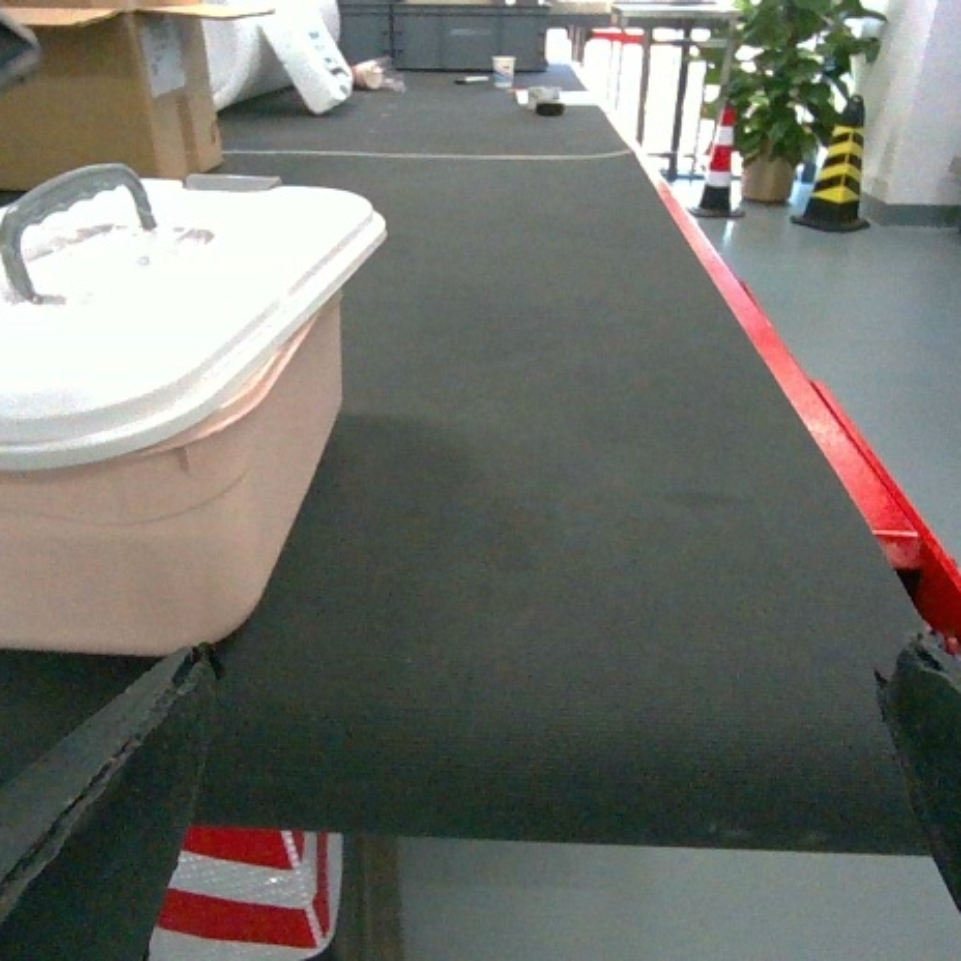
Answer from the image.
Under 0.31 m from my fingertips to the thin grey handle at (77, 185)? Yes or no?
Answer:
no
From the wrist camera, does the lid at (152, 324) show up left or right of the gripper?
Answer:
left
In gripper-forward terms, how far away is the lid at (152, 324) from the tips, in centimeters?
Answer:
26
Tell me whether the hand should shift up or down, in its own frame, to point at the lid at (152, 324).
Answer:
down
